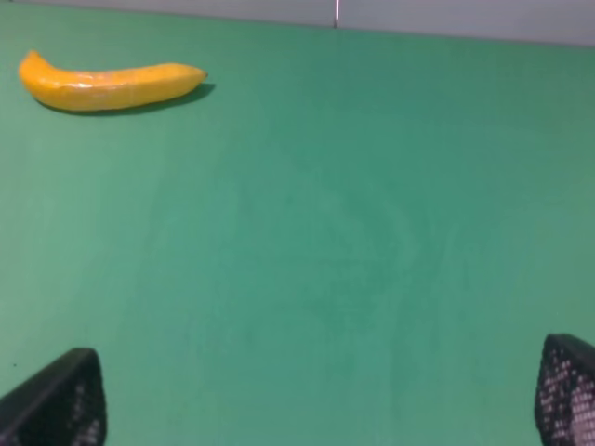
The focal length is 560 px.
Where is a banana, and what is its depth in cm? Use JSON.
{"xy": [110, 84], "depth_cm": 54.2}
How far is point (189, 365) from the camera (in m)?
0.380
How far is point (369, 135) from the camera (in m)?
0.535
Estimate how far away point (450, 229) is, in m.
0.455
